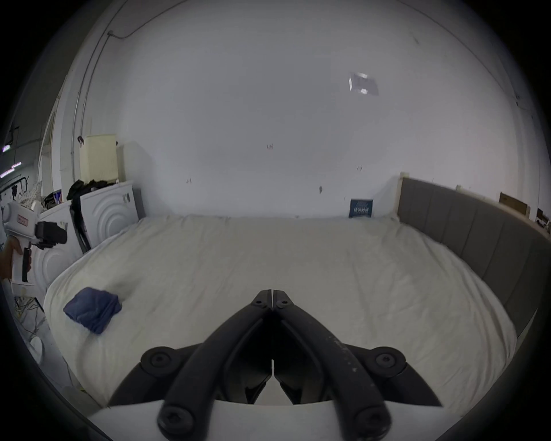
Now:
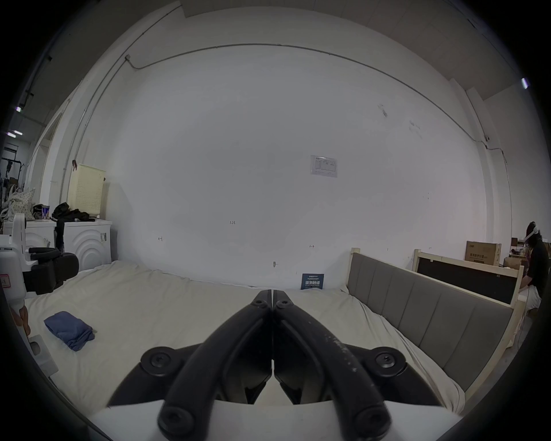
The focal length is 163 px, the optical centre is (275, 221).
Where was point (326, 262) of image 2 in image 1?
[374, 187]
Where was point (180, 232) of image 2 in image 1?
[211, 168]
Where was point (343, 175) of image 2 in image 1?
[385, 95]
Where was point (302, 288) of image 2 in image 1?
[350, 216]
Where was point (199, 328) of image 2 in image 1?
[251, 265]
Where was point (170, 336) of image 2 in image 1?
[217, 281]
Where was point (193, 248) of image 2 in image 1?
[227, 183]
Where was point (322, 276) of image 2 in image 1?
[371, 202]
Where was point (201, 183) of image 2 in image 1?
[227, 111]
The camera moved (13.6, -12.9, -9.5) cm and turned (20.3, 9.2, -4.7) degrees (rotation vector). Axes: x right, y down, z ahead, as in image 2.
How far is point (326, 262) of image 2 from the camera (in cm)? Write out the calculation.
In image 1: (374, 187)
Lens distortion: too large to triangulate
Estimated depth ≈ 120.3 cm
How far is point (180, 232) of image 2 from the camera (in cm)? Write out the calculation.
In image 1: (211, 168)
Lens distortion: too large to triangulate
Estimated depth ≈ 115.8 cm
